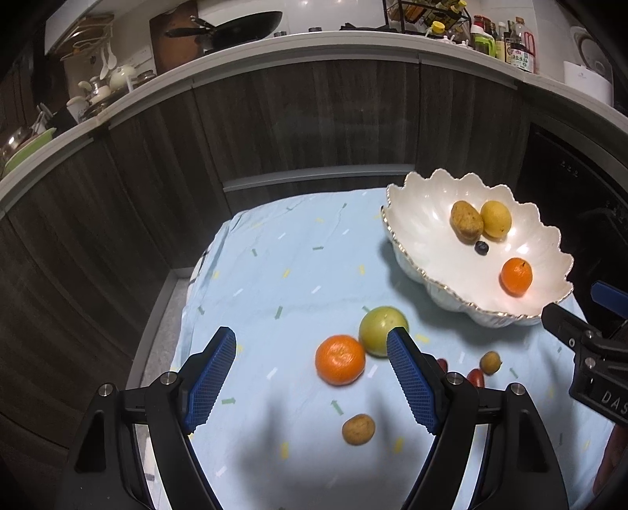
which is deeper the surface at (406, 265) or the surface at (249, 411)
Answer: surface at (406, 265)
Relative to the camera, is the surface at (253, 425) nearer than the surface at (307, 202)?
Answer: yes
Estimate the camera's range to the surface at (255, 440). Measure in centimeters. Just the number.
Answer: 16.7
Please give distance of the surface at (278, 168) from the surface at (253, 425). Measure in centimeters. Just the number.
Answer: 62.5
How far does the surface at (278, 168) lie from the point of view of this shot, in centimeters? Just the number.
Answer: 63.9
